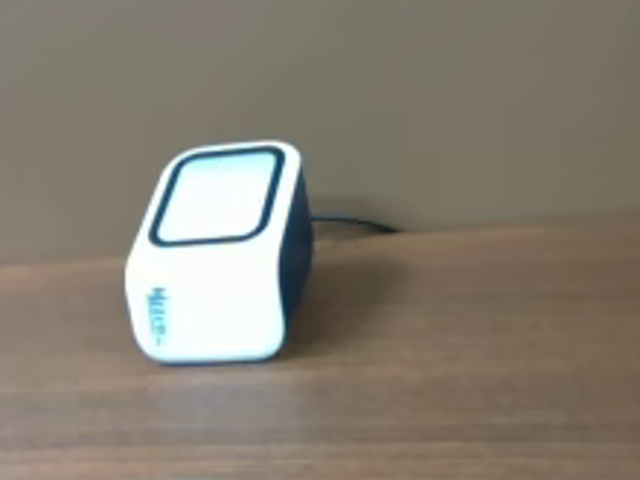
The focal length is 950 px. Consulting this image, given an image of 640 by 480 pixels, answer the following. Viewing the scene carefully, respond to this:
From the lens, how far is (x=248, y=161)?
1.855 ft

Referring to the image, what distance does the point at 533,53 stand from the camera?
0.573 metres

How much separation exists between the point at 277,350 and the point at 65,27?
269mm

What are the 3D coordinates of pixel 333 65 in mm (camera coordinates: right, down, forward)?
(9, -110, 601)

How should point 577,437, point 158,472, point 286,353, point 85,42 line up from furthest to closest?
1. point 85,42
2. point 286,353
3. point 158,472
4. point 577,437

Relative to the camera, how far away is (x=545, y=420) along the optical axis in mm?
425

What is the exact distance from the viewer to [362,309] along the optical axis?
555 mm

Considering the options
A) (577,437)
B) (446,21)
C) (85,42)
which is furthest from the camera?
(85,42)

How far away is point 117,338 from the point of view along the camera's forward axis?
577 millimetres

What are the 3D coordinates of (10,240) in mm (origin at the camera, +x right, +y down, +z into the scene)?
(-230, 1, 710)

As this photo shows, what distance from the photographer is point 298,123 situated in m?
0.623

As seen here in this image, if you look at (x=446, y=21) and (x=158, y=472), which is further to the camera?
(x=446, y=21)

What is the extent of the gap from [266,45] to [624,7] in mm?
219

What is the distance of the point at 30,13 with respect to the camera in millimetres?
627

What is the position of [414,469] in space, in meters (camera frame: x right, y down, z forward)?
(0.041, 0.101, 0.409)

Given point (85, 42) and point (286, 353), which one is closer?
point (286, 353)

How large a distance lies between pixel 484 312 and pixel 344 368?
8.8cm

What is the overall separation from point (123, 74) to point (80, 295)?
0.152 m

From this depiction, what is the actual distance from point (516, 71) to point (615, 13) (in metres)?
0.067

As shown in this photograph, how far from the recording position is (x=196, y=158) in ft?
1.898

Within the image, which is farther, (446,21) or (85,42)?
(85,42)

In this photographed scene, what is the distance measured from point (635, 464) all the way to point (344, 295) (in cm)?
22.9

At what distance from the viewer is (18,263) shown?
2.355 ft
